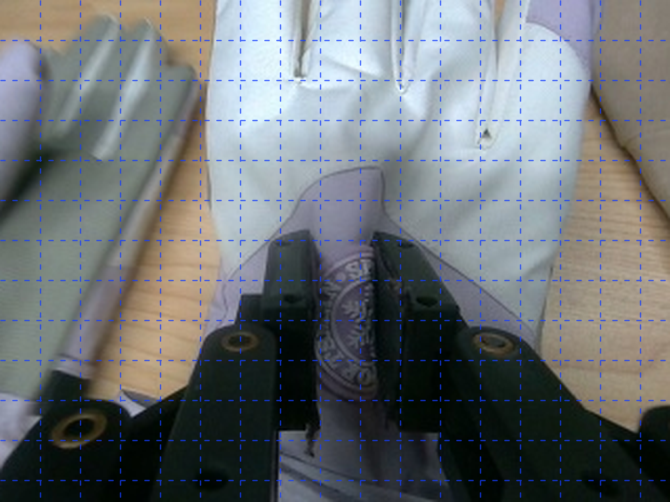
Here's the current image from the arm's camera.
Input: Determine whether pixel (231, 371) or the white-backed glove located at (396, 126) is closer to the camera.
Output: pixel (231, 371)
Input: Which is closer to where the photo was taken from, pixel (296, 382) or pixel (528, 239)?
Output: pixel (296, 382)
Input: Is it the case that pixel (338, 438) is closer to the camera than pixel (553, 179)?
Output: Yep
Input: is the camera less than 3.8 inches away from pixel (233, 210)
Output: Nope
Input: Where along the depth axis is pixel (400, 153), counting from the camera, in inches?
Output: 5.3
